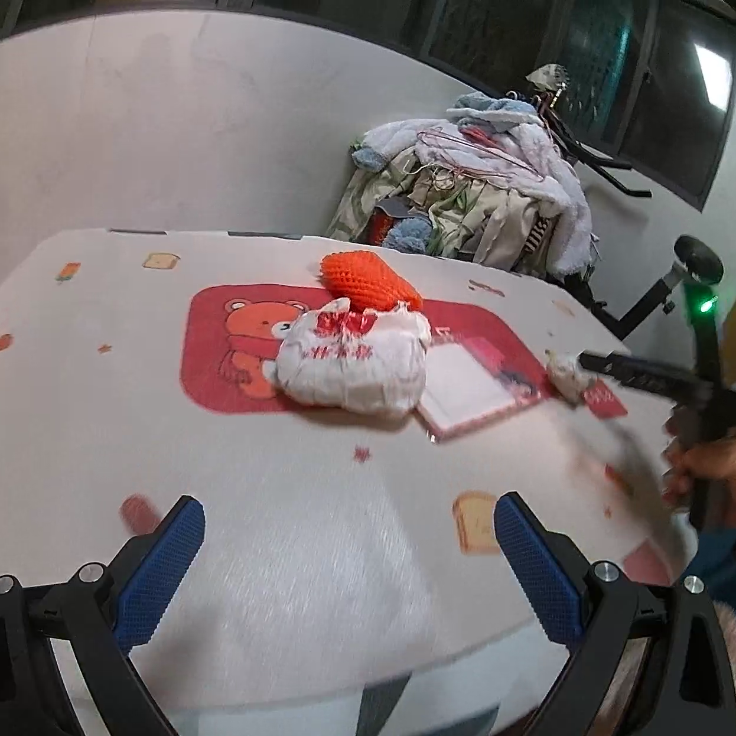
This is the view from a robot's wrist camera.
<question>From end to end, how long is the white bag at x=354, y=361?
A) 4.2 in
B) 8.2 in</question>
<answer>A)</answer>
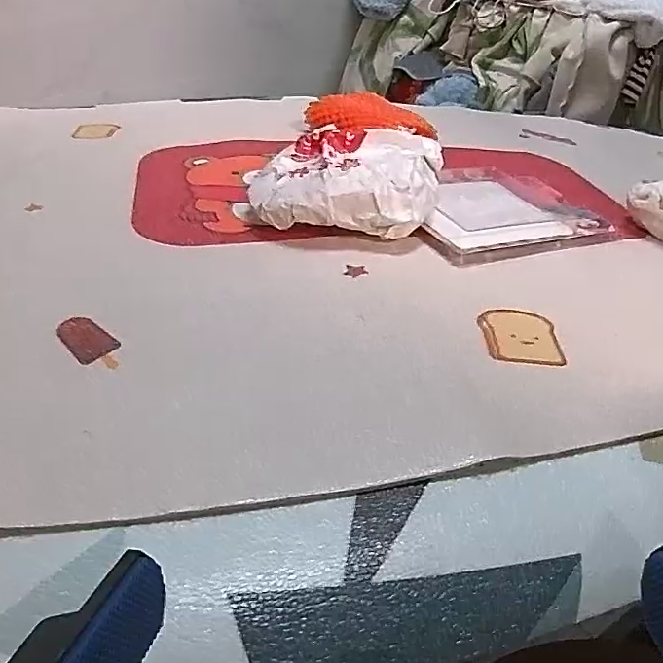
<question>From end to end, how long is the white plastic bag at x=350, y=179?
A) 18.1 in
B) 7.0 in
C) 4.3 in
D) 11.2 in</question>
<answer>C)</answer>
